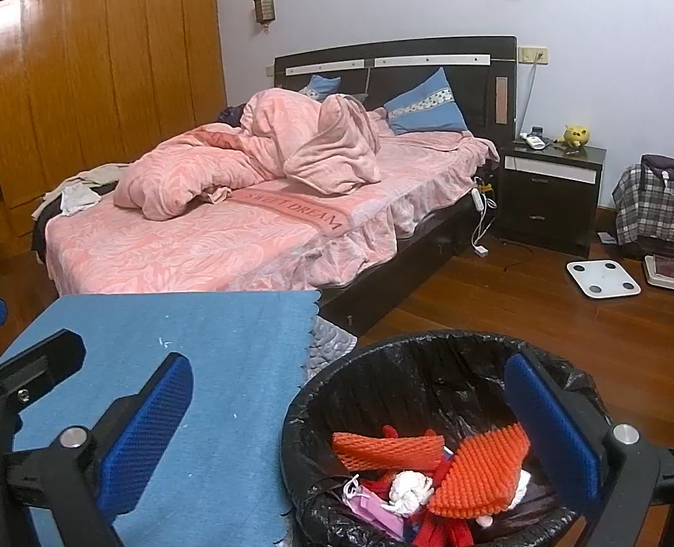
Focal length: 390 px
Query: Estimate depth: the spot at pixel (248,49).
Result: I'd say 3053mm.
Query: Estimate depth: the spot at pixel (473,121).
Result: I'd say 1962mm.
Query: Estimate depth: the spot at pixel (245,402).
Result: I'd say 449mm.
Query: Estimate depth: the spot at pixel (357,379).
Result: I'd say 478mm.
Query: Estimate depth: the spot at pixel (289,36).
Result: I'd say 2679mm.
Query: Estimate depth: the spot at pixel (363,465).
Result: I'd say 410mm.
